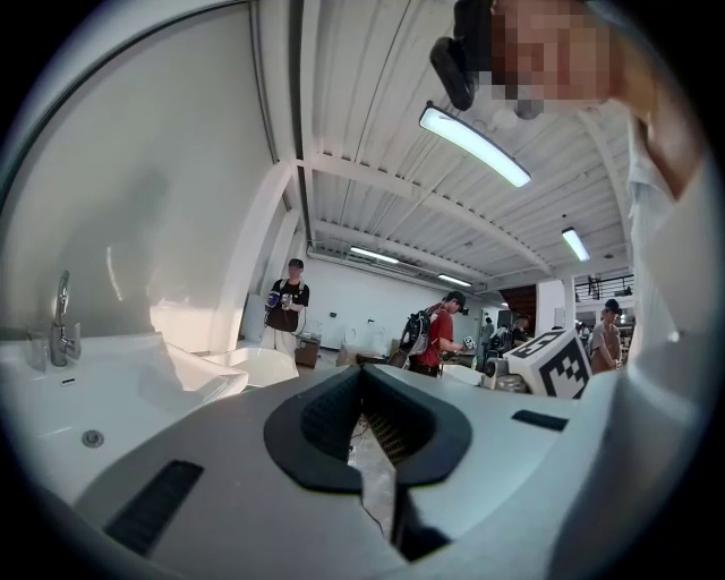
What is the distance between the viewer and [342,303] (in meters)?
4.073

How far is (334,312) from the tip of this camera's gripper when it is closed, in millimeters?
4003

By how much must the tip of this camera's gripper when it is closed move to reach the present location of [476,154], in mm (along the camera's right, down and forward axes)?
(887, -1063, 857)

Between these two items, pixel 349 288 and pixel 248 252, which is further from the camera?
pixel 349 288

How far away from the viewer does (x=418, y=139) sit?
1272 mm

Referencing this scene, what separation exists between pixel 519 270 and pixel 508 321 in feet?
5.050

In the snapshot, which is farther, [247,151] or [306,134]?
[306,134]

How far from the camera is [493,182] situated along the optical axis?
4.735 ft

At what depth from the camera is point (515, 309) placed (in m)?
3.720

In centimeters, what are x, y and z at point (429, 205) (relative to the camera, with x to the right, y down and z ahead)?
(86.0, -98.6, 190.4)

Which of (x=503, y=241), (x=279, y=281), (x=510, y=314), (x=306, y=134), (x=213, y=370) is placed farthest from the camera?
(x=510, y=314)

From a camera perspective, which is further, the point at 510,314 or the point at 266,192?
the point at 510,314

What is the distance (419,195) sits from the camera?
186.2cm

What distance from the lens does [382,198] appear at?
2.243 meters

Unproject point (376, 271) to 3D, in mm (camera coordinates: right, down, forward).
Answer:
(401, -344, 4059)

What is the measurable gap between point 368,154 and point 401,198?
78.8 centimetres

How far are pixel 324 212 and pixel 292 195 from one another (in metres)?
0.836

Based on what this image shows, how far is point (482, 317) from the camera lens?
4126mm

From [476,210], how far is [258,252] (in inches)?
105.64

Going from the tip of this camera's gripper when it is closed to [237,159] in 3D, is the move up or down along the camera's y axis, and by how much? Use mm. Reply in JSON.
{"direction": "up", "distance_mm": 951}

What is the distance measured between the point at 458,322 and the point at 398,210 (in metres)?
3.433

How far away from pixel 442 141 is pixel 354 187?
1.238m

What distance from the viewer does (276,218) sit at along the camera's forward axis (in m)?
2.071

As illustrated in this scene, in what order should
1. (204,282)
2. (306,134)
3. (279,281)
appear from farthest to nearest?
(279,281) → (306,134) → (204,282)

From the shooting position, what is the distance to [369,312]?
162.74 inches

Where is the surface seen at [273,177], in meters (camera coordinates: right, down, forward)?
(-0.859, -1.081, 1.429)

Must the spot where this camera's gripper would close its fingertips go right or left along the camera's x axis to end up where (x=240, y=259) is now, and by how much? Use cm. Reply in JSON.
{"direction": "left", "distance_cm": 102.3}
